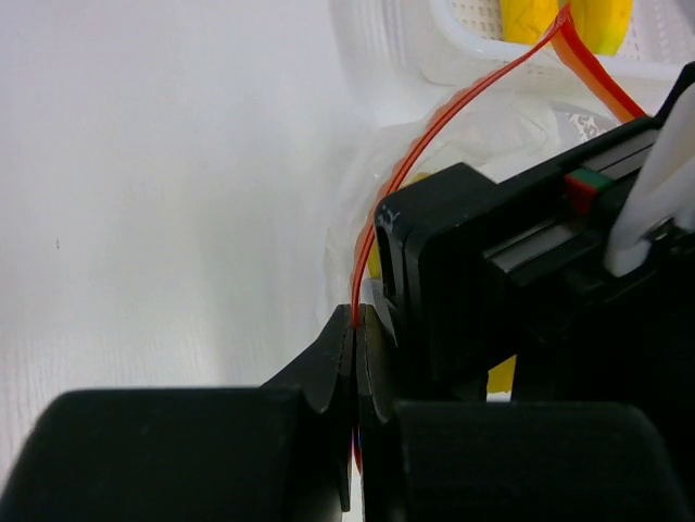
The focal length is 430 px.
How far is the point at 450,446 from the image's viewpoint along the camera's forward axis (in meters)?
0.031

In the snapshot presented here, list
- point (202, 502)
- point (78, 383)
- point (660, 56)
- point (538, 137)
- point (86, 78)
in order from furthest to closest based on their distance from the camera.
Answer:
point (660, 56) → point (538, 137) → point (86, 78) → point (78, 383) → point (202, 502)

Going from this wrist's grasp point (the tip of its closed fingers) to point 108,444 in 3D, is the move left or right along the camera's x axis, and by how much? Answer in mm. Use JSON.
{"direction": "left", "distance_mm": 19}

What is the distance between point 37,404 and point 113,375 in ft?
0.156

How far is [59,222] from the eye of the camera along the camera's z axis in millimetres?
294

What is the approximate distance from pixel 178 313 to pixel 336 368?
248 millimetres

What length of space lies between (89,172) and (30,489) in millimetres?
331

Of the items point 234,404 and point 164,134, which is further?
point 164,134

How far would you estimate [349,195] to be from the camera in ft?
1.152

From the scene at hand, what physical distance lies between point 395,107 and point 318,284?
17.2 cm

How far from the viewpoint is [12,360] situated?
0.906 feet

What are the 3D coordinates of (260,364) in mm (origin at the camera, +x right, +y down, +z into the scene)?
(-69, 77, 315)

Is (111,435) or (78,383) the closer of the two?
(111,435)

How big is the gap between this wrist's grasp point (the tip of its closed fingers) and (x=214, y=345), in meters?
0.194

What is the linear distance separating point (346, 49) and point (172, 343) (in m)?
0.282

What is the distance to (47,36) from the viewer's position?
0.310 metres

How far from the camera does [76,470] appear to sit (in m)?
0.030

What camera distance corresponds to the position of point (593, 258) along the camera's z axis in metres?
0.071

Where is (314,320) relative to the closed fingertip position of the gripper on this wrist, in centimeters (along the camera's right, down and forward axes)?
(-3.1, 2.6, 18.0)

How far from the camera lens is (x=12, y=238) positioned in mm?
286

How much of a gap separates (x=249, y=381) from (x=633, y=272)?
0.928 ft

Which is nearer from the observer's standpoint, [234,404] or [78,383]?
[234,404]

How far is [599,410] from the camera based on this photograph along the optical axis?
3.4 cm

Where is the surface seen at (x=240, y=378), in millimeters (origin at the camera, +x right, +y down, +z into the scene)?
(-83, 86, 310)

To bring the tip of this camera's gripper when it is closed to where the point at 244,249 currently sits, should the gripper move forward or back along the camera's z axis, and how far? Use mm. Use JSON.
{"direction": "forward", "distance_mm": 175}

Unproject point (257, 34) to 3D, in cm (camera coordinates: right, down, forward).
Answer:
(-7.9, -19.0, 35.1)

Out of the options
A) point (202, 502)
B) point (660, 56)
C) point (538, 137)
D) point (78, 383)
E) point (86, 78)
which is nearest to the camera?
point (202, 502)
